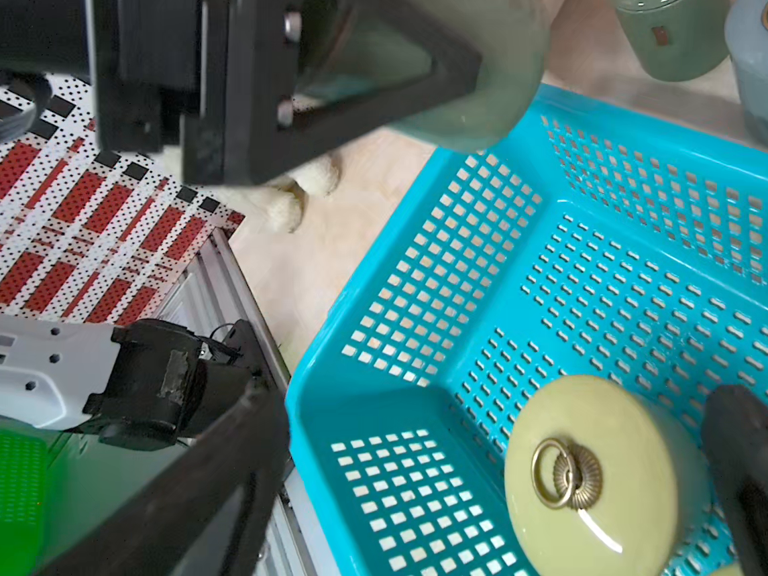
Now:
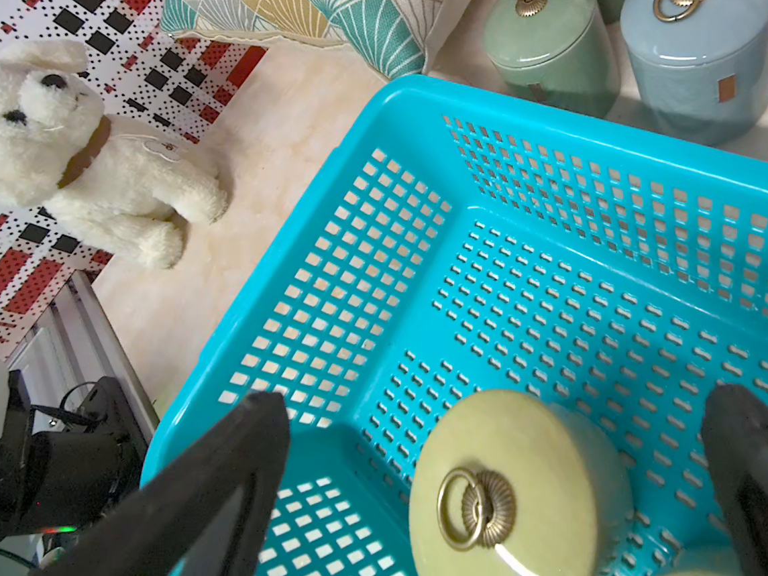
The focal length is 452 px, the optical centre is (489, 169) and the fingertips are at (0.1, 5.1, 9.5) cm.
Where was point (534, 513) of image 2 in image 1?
[618, 489]
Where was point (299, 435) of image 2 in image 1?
[402, 390]
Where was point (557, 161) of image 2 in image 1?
[651, 166]
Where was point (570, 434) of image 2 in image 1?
[653, 424]
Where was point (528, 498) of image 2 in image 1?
[613, 474]
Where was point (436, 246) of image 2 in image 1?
[527, 235]
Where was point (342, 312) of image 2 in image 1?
[442, 287]
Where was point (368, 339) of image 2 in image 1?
[463, 314]
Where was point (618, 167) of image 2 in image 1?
[714, 178]
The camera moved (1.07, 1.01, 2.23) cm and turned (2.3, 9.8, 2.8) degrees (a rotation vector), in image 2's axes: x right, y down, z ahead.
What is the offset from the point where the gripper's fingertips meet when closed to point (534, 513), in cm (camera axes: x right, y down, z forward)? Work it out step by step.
Same point in image 1: (618, 489)
Lens distortion: small, but non-square pixels can throw off triangulation
Depth ≈ 16.5 cm
Right of the camera ≈ 1.7 cm
Down from the camera ≈ 11.8 cm
From the fingertips = (right, down, depth) - fingertips = (1.7, 11.8, 16.5) - (0.1, 5.1, 9.5) = (1.6, 6.7, 7.0) cm
If I closed now, would that point be between the fingertips? no
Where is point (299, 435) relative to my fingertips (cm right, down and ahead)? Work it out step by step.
Same point in image 1: (402, 390)
Lens distortion: small
Corrected for the turn = (402, 390) rotated by (-2.3, -9.8, -2.8) degrees = (328, 431)
Shift in x = 328 - 299 = 29 px
Pixels from centre = 328 - 489 = -161 px
Depth = (focal length * move right - pixels from centre * move ahead) / shift = (452 * 1.07 - (-161) * 2.23) / 29 = (483.64 - (-359.03)) / 29 = 842.67 / 29 = 29.1 cm
Right of the camera ≈ -12.3 cm
Down from the camera ≈ 16.1 cm
From the fingertips = (right, down, depth) - fingertips = (-12.3, 16.1, 29.1) - (0.1, 5.1, 9.5) = (-12.4, 11.0, 19.6) cm
If I closed now, would that point be between the fingertips? no
